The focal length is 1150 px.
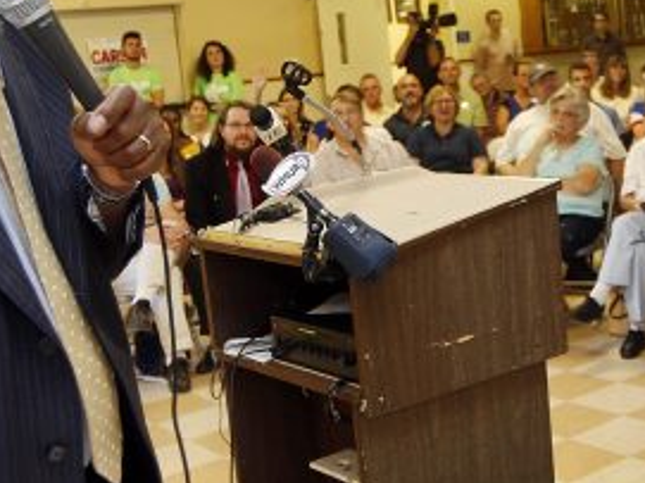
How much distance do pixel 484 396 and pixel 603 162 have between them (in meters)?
3.75

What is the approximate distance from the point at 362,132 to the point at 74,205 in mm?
4086

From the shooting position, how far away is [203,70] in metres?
9.72

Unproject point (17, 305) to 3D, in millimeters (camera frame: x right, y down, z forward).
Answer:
(-274, 60, 1112)

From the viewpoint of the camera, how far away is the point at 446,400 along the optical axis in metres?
2.12

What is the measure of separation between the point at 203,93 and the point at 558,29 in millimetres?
4007

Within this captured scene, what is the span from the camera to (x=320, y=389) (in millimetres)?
2066

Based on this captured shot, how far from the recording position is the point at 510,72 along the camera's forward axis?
10492 mm

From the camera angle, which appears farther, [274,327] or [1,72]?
[274,327]

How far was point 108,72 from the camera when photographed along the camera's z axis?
918 cm

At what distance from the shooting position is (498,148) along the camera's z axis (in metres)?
6.61

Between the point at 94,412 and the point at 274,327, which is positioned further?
the point at 274,327

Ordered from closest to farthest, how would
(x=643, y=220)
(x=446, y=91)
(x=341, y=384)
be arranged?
(x=341, y=384)
(x=643, y=220)
(x=446, y=91)

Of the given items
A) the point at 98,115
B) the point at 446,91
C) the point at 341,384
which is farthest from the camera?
the point at 446,91

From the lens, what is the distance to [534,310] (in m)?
2.19

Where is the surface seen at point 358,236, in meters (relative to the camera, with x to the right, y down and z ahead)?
(0.06, -0.01, 1.86)

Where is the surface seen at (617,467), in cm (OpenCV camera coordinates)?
(99, 76, 376)

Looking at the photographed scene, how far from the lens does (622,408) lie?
439 cm

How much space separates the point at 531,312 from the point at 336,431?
0.62 metres

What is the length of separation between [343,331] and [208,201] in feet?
10.9

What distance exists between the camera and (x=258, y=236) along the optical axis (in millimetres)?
2229

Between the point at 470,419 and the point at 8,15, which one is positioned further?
the point at 470,419

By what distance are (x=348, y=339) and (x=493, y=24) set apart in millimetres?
9229
